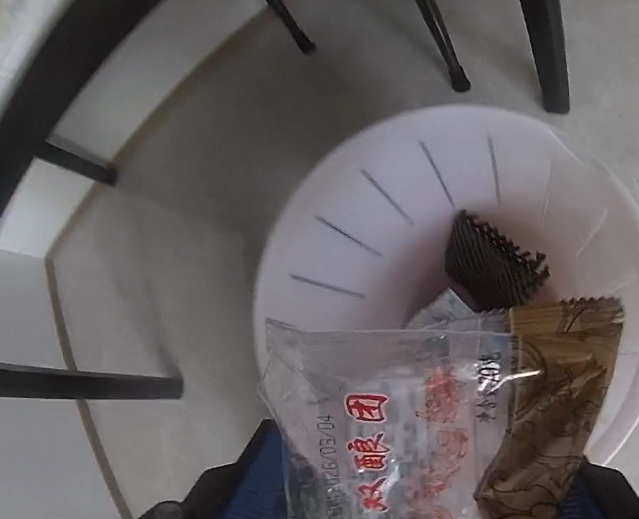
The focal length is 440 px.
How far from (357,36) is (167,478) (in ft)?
3.191

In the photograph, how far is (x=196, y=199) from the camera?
2.934 ft

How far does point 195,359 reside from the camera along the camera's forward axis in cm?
82.9

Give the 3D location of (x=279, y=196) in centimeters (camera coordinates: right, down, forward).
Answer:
(-7.5, -11.4, 79.5)

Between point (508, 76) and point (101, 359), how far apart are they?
3.463 feet

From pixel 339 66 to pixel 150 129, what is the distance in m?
0.517

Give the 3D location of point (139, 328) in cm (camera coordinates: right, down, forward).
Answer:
(-40.7, 13.9, 92.2)

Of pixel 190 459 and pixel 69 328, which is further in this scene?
pixel 69 328

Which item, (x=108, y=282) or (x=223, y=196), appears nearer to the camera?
(x=223, y=196)

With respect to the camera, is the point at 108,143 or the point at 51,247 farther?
the point at 51,247

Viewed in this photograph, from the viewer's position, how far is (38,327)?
1028 mm

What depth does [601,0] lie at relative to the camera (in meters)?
0.617

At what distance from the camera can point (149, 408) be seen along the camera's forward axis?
2.873 feet

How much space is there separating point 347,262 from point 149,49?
83.8 centimetres

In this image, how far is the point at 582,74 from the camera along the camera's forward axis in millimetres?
615

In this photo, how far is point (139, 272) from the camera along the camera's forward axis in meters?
0.947

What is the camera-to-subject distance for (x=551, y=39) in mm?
454

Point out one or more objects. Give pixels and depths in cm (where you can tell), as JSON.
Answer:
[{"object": "white trash bin", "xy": [339, 244], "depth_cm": 31.7}, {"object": "dark wrapper", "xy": [491, 259]}]
